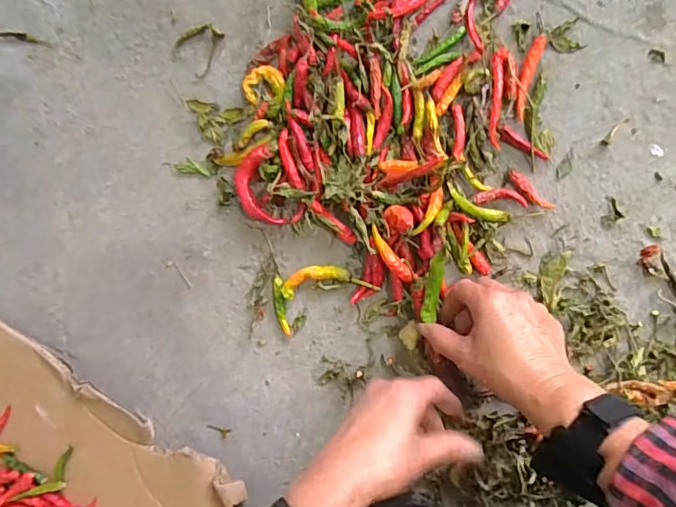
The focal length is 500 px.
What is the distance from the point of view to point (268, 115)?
1.674ft

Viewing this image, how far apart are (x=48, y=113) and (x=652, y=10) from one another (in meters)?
0.62

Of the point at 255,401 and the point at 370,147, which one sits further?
the point at 255,401

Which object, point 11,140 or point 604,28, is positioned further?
point 11,140

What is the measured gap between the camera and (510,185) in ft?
1.59

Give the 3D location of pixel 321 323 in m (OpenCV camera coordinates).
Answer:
(-0.018, 0.073, 0.522)

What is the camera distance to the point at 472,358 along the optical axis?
1.318 feet

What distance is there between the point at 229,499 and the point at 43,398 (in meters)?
0.23

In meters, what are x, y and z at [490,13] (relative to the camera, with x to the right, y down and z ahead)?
(0.146, -0.230, 0.480)

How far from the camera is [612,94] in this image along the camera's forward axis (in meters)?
0.47

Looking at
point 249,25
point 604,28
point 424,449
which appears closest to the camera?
point 424,449

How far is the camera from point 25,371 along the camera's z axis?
541 millimetres

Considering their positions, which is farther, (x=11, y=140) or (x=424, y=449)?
(x=11, y=140)

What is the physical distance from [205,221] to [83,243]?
0.467ft

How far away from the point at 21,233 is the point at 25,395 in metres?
0.18

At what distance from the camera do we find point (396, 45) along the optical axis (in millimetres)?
485

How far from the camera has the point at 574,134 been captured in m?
0.48

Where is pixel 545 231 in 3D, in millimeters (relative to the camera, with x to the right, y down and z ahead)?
(199, -21, 483)

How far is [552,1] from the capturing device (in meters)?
0.48

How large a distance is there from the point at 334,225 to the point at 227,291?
13.9 cm

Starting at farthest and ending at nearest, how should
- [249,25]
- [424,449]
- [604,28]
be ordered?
1. [249,25]
2. [604,28]
3. [424,449]

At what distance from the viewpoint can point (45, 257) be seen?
55.5 cm

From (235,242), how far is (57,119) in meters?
0.24
